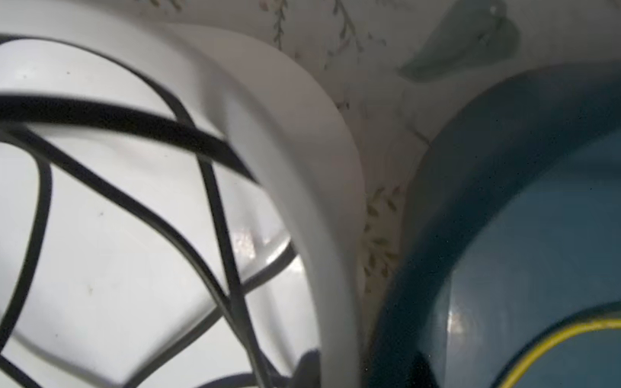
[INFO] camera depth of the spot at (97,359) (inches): 6.9
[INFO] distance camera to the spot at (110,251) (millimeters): 163
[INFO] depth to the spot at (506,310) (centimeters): 14.8
